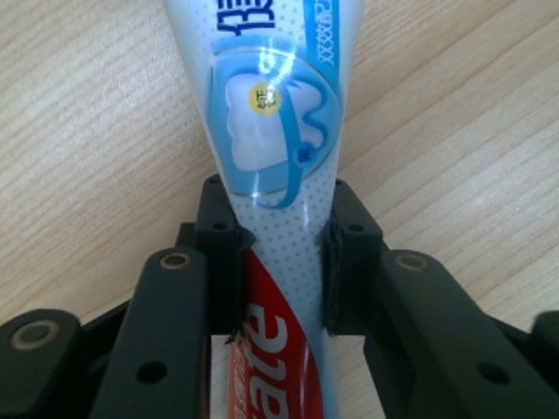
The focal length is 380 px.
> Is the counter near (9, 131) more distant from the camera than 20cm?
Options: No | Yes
No
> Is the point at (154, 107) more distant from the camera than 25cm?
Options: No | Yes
No
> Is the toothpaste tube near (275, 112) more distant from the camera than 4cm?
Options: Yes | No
Yes
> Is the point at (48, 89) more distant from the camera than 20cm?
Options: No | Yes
No
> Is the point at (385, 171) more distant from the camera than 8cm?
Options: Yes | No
Yes
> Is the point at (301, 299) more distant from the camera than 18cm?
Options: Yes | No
No
